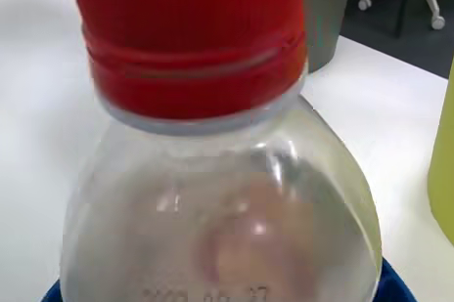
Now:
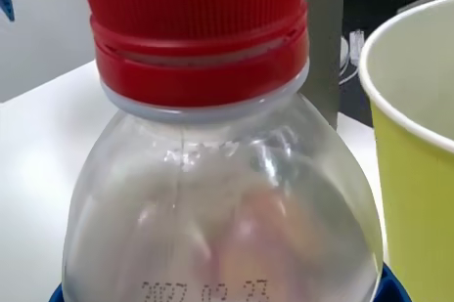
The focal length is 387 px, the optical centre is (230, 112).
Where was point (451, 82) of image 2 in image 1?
out of view
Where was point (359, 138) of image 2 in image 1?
[366, 61]
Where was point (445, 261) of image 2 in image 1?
out of view
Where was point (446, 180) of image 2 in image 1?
out of view
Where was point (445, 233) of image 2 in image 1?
out of view
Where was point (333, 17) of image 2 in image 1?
out of view
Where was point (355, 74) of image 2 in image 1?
hidden
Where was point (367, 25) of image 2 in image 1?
hidden
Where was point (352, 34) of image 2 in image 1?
hidden
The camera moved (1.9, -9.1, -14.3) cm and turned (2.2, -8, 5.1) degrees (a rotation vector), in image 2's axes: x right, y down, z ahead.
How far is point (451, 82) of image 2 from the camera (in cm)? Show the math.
Match in image 1: out of view, so can't triangulate
Depth by eye ≈ 33.8 cm
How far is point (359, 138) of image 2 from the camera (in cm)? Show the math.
Match in image 1: (366, 61)
Lens distortion: small
Corrected for the turn = (366, 61) rotated by (-2.2, 8, -5.1) degrees = (424, 58)
Shift in y = 58 − 138 = -80 px
Pixels from centre = 58 − 112 = -54 px
Depth = (focal length × move down − pixels from centre × move ahead) ÷ shift = (387 × (-9.1) − (-54) × (-14.3)) ÷ (-80) = (-3521.7 − 772.2) ÷ (-80) = -4293.9 ÷ (-80) = 53.7 cm
